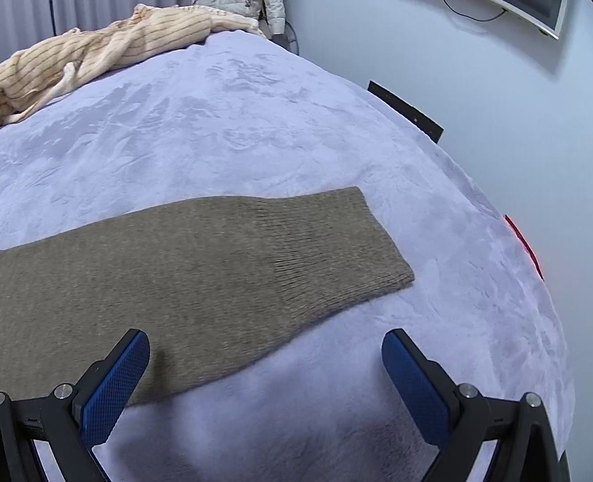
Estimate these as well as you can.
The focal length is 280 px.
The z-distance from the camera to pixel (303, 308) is 5.3 inches.
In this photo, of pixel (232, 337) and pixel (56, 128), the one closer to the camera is pixel (232, 337).
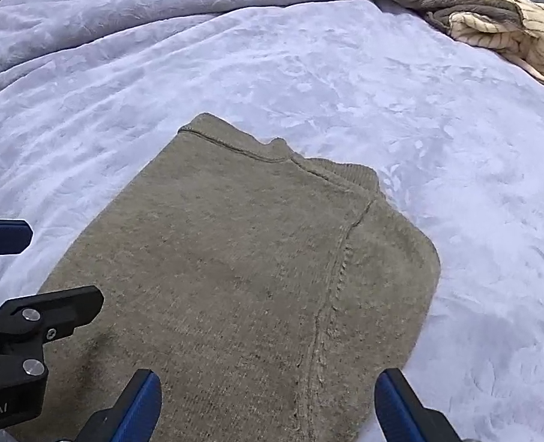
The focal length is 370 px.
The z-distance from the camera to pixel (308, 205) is 9.8 inches.
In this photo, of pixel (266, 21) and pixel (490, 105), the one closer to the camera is pixel (490, 105).
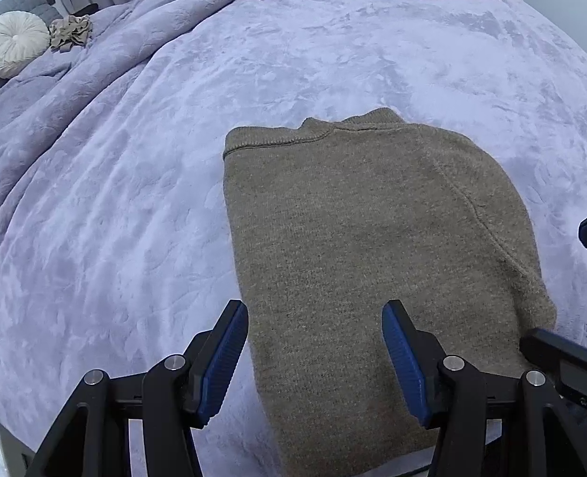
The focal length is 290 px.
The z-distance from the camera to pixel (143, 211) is 11.0 inches.
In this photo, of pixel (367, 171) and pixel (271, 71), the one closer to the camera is pixel (367, 171).
